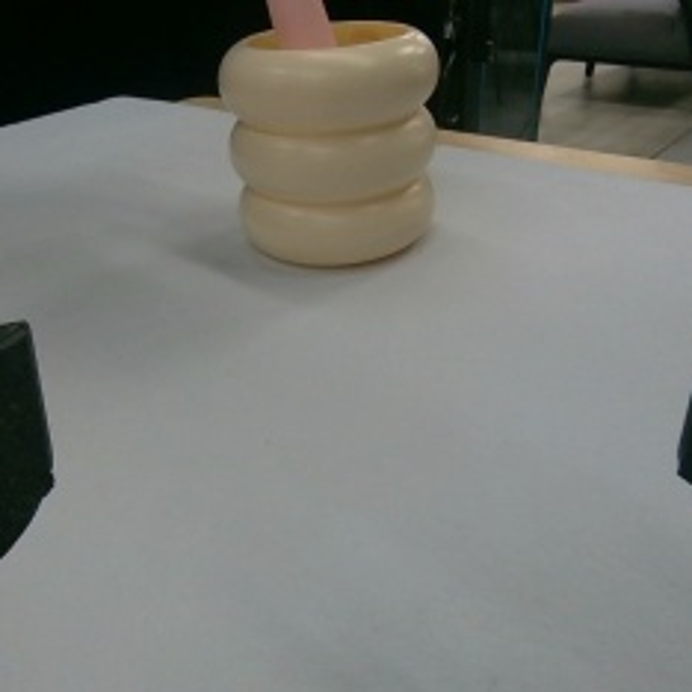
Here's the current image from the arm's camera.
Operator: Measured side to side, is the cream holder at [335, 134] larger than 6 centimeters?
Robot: yes
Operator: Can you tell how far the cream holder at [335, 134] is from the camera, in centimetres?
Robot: 28.2 centimeters
